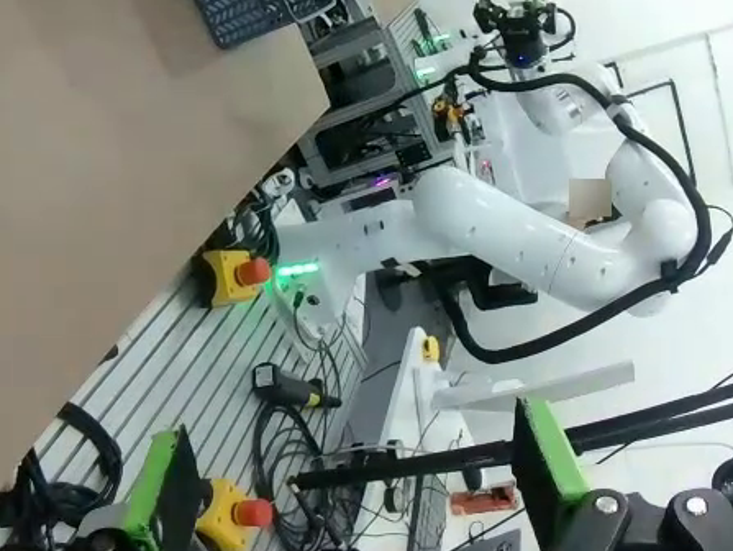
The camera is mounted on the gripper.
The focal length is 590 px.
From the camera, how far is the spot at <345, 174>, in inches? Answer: 123.5
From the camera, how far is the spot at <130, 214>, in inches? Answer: 22.1
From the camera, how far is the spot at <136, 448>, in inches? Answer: 26.2
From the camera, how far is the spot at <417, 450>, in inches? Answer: 46.7
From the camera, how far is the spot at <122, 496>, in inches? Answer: 24.8
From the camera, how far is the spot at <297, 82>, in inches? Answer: 40.0
